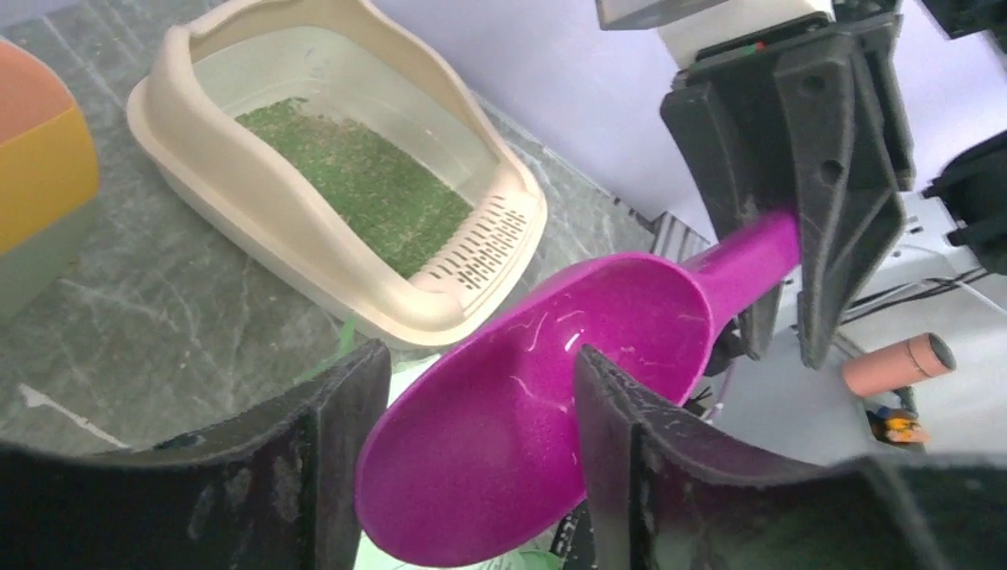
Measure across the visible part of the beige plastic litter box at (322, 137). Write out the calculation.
Physical size ~ 34.1 cm
Opposite edges: (175, 27), (515, 282)
Apparent size = sqrt((515 - 175)**2 + (282 - 27)**2) = 425 px
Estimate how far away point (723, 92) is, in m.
0.204
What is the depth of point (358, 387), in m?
0.120
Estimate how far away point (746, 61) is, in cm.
19.1
